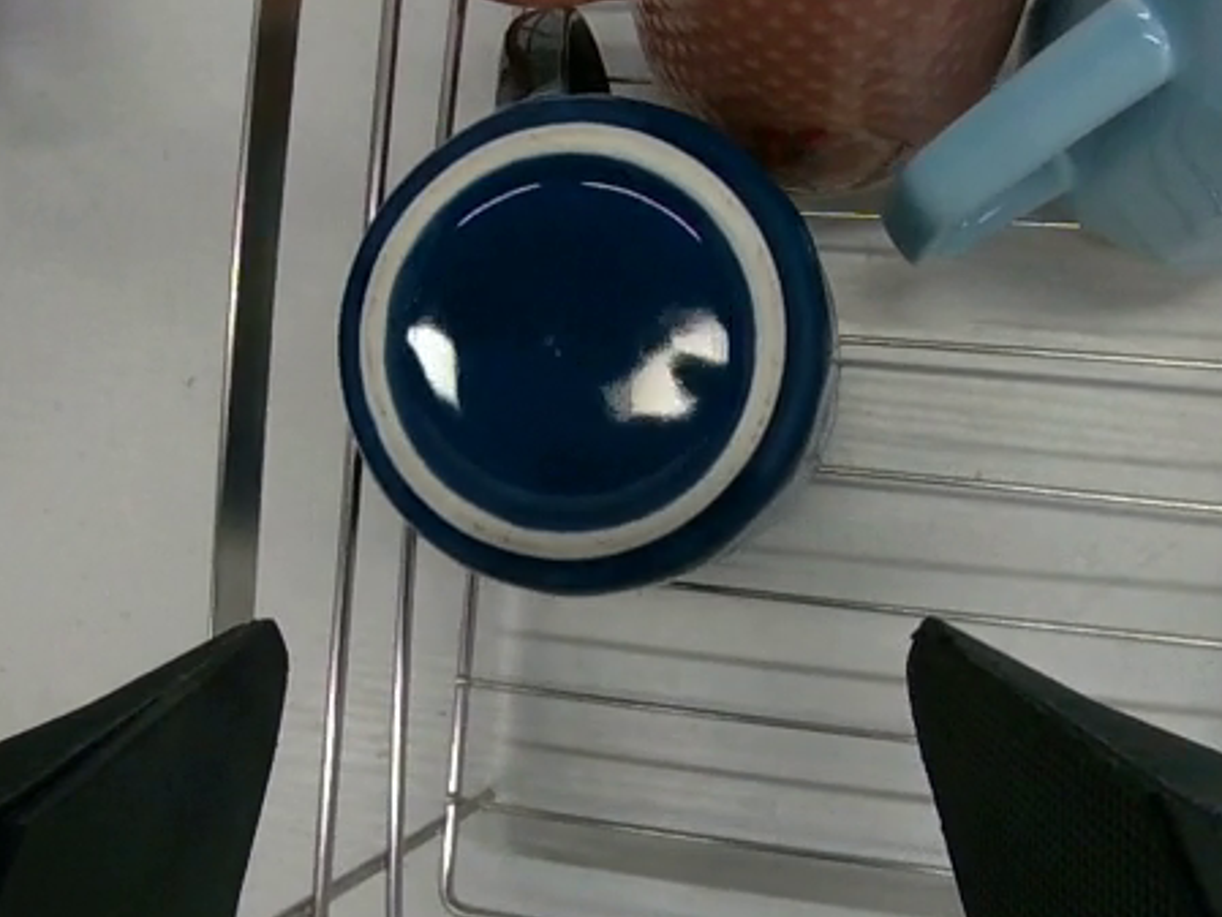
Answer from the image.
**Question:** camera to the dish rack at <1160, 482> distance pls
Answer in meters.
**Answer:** 0.257 meters.

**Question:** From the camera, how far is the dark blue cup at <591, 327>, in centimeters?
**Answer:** 17.2 centimeters.

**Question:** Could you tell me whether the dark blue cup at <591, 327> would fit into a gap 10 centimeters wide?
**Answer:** Yes.

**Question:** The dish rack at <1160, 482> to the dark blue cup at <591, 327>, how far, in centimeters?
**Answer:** 16.3 centimeters.

